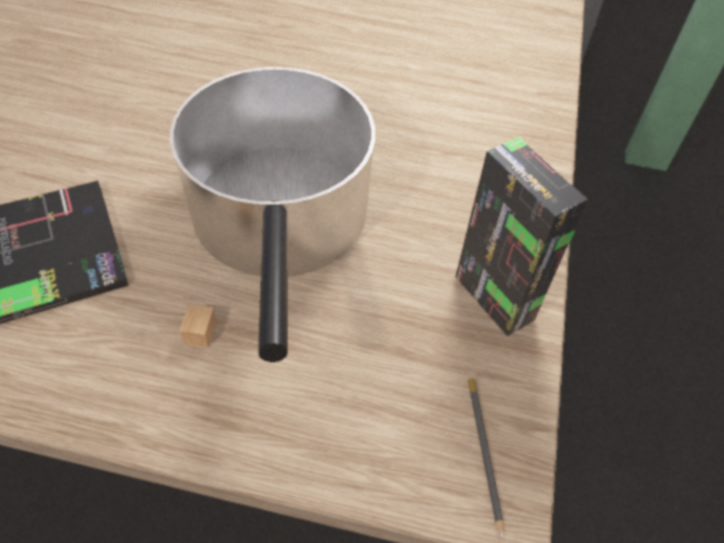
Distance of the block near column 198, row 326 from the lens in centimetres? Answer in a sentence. In camera coordinates, the block near column 198, row 326 has a depth of 63.9cm.
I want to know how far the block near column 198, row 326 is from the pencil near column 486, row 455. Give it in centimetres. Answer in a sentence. The distance from the block near column 198, row 326 to the pencil near column 486, row 455 is 28.7cm.
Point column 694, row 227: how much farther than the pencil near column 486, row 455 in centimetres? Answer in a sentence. Along the depth axis, point column 694, row 227 lies beyond the pencil near column 486, row 455 by 114.3cm.
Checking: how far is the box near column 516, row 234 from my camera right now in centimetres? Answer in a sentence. In camera coordinates, the box near column 516, row 234 has a depth of 58.3cm.
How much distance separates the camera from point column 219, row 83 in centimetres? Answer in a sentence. The photo places point column 219, row 83 at a depth of 71.6cm.
